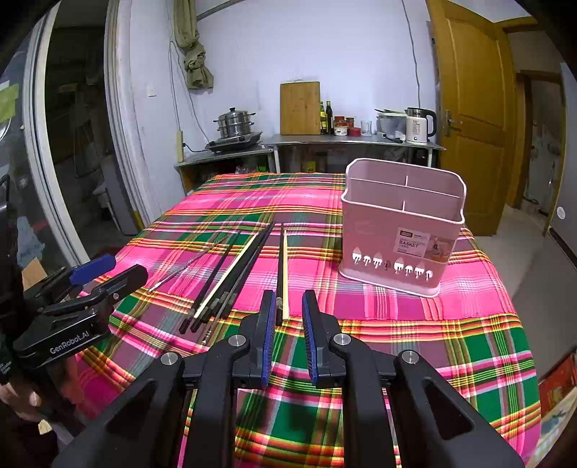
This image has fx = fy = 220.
I want to know how far the pink basket at x=400, y=234 is from the camera.
The pink basket at x=400, y=234 is at a depth of 0.221 m.

Looking at this photo, is the surface at x=180, y=165 or the surface at x=140, y=189 farther from where the picture was taken?
Depth comparison of the surface at x=180, y=165 and the surface at x=140, y=189: the farther is the surface at x=180, y=165.

I'd like the distance from the camera to the surface at x=271, y=224.
Looking through the camera, the surface at x=271, y=224 is about 0.429 m away.

For this image, determine the depth of the surface at x=354, y=426.
The camera sees the surface at x=354, y=426 at a depth of 0.040 m.

how far apart the surface at x=140, y=189 and the pink basket at x=400, y=234
Going straight from the surface at x=140, y=189 to the pink basket at x=400, y=234 covers 1.473 m.

Depth-wise, the surface at x=405, y=251 or the surface at x=374, y=96: which comes first?
Of the surface at x=405, y=251 and the surface at x=374, y=96, the lower depth value goes to the surface at x=405, y=251.

